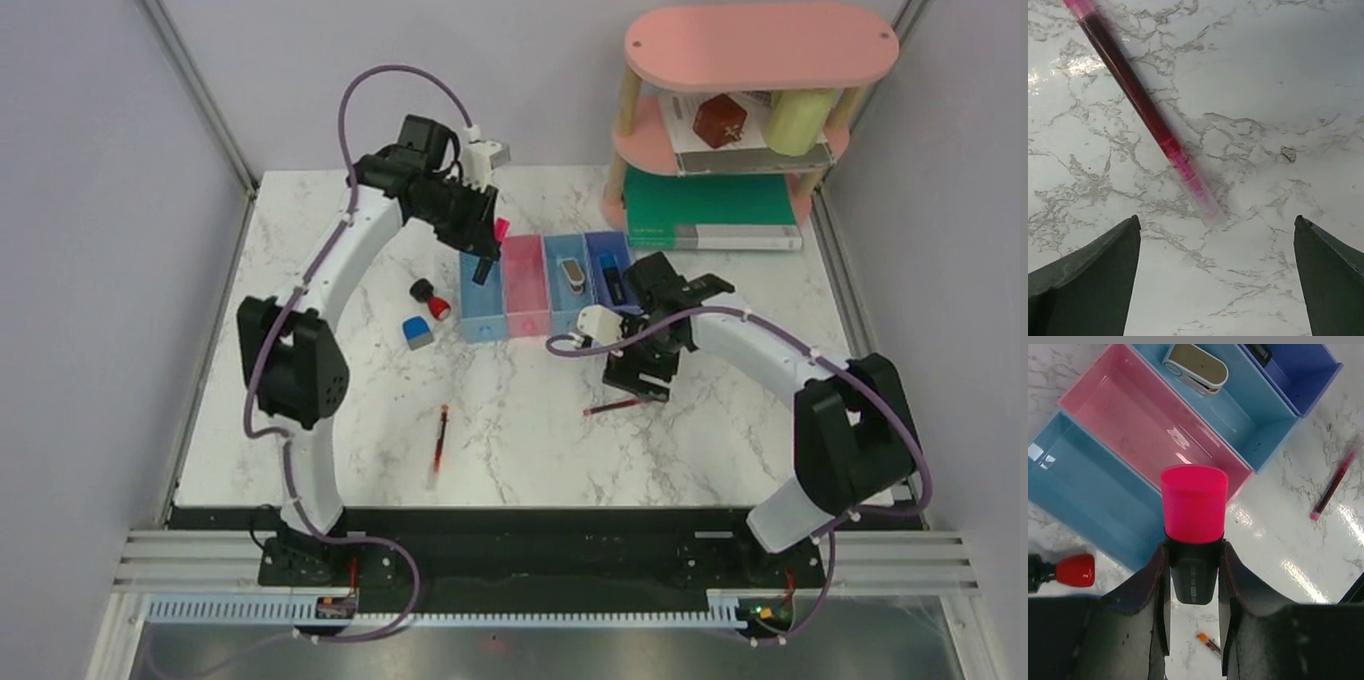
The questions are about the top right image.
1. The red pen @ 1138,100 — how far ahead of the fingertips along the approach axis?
approximately 5.5 centimetres
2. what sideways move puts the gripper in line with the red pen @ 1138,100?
left: 3.7 centimetres
